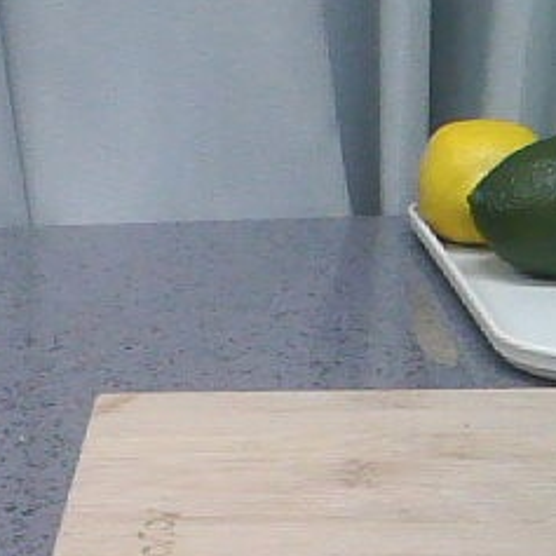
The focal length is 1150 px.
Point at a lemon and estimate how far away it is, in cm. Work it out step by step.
Location: (465, 146)
Edge pixels: (437, 230), (491, 121)
Size in the image = sqrt((491 - 437)^2 + (230 - 121)^2) = 122 px
Actual size ≈ 5.9 cm
Depth = focal length * actual size / size in the image = 1150 * 5.9 / 122 = 55.6 cm
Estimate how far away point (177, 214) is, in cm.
68.3
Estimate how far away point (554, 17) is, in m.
0.660
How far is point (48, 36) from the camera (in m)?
0.645
